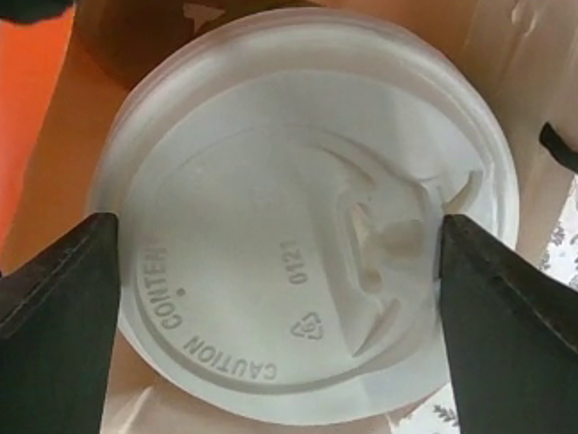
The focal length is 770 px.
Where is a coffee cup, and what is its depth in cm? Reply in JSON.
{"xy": [288, 134], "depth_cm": 14.0}
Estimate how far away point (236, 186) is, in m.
0.14
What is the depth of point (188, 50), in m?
0.14
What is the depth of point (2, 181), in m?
0.17
